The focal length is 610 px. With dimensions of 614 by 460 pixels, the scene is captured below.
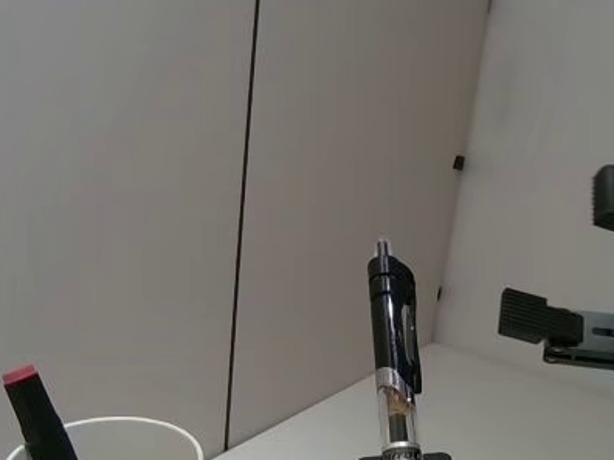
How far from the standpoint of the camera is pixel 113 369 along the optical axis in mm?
411

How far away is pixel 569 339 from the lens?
23.4 cm

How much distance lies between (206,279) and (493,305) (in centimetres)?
45.4

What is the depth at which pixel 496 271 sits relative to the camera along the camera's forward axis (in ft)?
2.54

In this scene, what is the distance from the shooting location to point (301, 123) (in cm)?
52.7

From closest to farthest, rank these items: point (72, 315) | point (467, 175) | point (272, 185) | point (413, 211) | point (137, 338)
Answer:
1. point (72, 315)
2. point (137, 338)
3. point (272, 185)
4. point (413, 211)
5. point (467, 175)

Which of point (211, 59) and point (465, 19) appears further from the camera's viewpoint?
point (465, 19)

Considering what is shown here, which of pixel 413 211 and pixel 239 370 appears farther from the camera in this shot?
pixel 413 211

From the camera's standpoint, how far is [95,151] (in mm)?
376

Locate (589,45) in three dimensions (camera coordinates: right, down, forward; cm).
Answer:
(32.3, -21.1, 67.6)

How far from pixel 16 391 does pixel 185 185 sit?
18.1cm

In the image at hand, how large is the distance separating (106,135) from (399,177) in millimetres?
368

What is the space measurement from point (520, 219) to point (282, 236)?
0.36 m

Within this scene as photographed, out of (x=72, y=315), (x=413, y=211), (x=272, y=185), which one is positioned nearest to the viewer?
(x=72, y=315)

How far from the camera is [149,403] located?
44.0cm

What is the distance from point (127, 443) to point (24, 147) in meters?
0.17

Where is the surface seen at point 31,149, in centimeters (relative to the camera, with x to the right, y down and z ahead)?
(-14.4, -4.2, 34.5)

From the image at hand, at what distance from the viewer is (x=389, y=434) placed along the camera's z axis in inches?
6.48

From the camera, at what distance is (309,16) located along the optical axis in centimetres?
50.3

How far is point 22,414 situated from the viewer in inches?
11.79

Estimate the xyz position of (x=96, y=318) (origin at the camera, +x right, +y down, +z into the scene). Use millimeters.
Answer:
(-129, 55, 394)

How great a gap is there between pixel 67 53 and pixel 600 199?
0.29m

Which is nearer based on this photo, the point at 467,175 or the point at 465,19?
the point at 465,19
